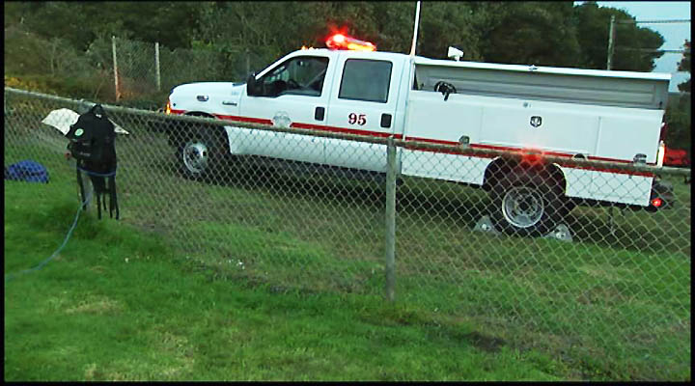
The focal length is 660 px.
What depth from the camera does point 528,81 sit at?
26.6 ft

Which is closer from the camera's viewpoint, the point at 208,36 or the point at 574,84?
the point at 574,84

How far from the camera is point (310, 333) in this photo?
4.08m

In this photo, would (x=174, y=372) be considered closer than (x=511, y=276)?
Yes

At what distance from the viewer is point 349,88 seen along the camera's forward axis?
8688mm

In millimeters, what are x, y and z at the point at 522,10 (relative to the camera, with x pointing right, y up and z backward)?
(7735, 8076, -29172)

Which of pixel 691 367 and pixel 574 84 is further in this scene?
pixel 574 84

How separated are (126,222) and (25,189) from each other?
1.43 metres

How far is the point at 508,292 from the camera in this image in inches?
202

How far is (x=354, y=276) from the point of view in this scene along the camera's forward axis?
5.22 meters

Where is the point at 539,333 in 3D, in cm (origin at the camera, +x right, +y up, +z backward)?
(125, -92, -432)

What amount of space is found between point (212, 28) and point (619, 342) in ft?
64.4

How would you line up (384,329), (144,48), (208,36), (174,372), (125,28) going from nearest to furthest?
(174,372)
(384,329)
(144,48)
(208,36)
(125,28)

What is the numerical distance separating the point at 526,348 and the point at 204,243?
2.87 metres

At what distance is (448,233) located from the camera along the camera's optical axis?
299 inches

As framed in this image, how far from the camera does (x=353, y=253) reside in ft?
20.3

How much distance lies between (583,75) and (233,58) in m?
10.6

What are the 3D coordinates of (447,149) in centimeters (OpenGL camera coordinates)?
(68, 30, -447)

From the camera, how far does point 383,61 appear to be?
8602 millimetres

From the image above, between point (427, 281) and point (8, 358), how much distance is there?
305 cm

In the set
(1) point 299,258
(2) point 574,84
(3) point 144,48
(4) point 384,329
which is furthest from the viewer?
(3) point 144,48

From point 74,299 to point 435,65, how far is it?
5.42 meters

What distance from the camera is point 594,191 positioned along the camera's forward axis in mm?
7445
